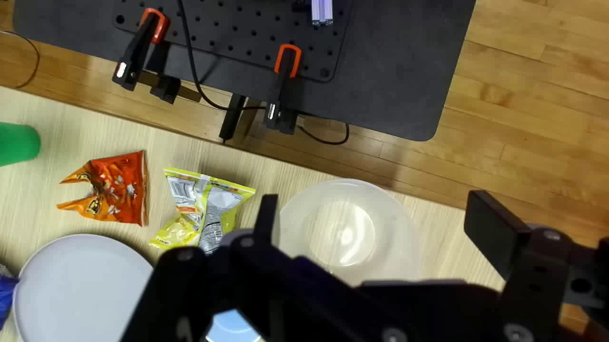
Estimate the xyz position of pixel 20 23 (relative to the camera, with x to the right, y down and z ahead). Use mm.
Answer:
(-416, -214, 507)

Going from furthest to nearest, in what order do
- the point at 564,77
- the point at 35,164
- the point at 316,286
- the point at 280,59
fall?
the point at 564,77, the point at 35,164, the point at 280,59, the point at 316,286

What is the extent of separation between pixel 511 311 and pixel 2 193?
72.3cm

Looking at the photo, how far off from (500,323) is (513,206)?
1.406 m

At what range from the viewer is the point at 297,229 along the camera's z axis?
542 mm

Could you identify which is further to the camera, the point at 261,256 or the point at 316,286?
the point at 261,256

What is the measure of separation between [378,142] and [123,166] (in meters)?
0.933

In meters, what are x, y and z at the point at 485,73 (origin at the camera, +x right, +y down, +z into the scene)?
(0.630, -0.343, 1.231)

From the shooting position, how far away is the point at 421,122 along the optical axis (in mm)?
469

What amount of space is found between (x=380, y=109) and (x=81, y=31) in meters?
0.437

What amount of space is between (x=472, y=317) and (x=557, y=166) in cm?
145.0

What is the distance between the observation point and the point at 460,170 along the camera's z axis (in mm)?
1278

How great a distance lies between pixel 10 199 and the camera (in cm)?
56.2

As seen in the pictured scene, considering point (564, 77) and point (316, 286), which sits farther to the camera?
point (564, 77)

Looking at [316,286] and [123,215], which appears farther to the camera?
[123,215]

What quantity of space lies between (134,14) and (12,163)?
0.294 m

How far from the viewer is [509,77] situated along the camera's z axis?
1.229 meters

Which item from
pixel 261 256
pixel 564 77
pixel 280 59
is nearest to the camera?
pixel 261 256

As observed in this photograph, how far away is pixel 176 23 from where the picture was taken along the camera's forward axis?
465mm

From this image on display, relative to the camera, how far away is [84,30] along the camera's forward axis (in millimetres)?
496

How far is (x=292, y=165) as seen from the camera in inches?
21.09

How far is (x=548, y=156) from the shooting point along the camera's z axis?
4.104 feet

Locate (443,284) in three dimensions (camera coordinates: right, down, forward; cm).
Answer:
(3.8, 3.2, 9.7)
